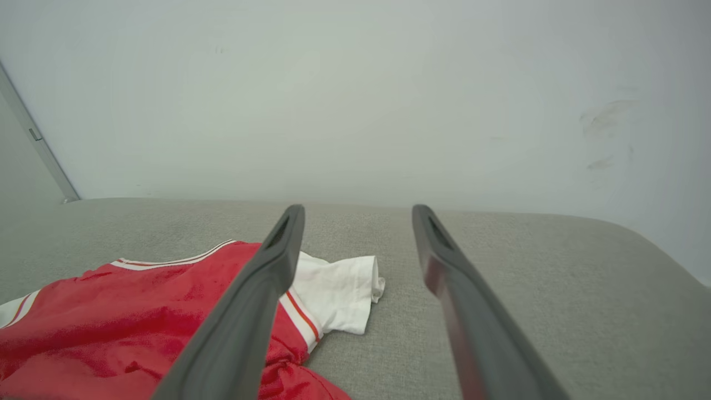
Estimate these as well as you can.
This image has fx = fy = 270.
[request] How far is pixel (598,114) from me, looking through this camera? No need to be exact.
[reply] 47 cm.
[request] How far is pixel (52,286) from me, looking through this camera? No need to be exact.
[reply] 30 cm.
[request] How far is pixel (559,175) from me, looking through this camera? No need to be exact.
[reply] 53 cm.
[request] How far is pixel (479,190) from me, looking through this camera? No need to be exact.
[reply] 58 cm.
[request] How far is pixel (153,342) from me, looking through this camera? No need to be exact.
[reply] 23 cm.
